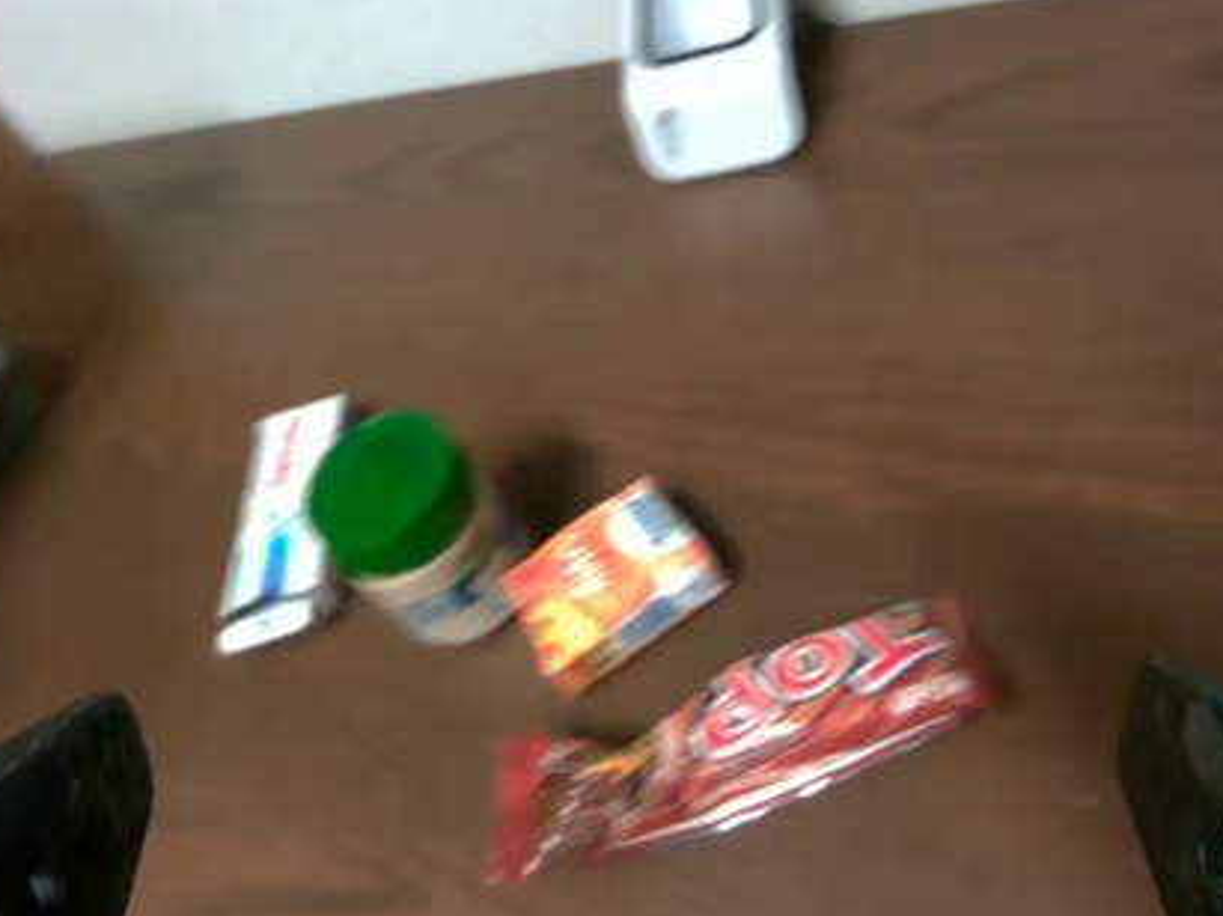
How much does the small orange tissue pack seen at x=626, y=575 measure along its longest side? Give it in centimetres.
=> roughly 7.5 centimetres
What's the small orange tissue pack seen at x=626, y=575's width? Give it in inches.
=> roughly 2.1 inches
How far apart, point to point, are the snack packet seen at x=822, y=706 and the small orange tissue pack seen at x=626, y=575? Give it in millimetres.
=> roughly 88 millimetres
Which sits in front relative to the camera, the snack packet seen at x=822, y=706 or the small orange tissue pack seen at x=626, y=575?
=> the snack packet
